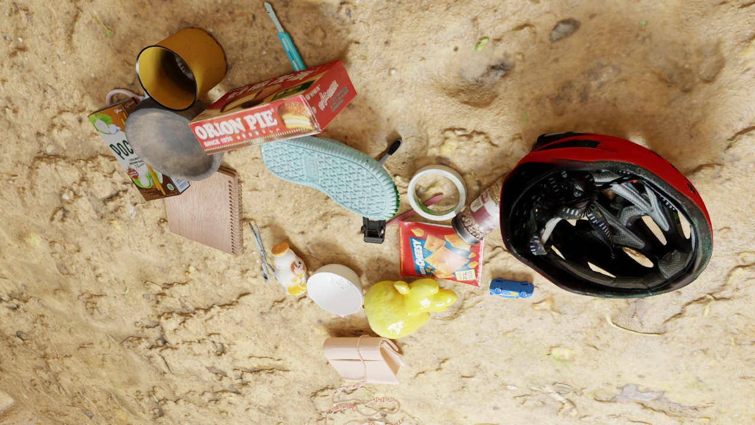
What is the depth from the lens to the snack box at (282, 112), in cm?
79.3
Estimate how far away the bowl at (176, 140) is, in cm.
91.4
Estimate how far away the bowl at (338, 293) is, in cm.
105.8
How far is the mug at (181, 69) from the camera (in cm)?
83.1
